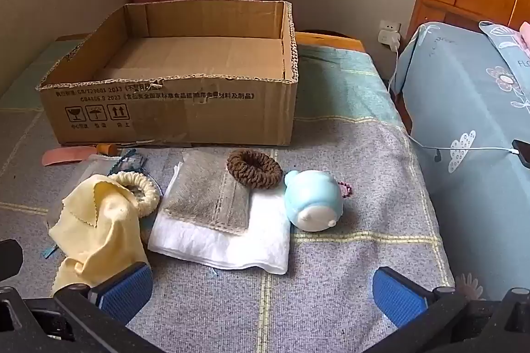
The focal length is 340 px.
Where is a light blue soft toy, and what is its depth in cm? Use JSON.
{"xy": [313, 201], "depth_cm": 24.9}
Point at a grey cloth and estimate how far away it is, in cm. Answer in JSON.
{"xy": [210, 194], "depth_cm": 26.9}
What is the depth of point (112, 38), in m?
0.420
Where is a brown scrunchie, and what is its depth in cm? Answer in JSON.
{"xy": [253, 168], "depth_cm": 28.4}
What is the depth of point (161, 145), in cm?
33.3
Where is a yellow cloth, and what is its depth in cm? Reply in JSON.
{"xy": [95, 235], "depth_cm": 24.3}
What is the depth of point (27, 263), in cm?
23.8
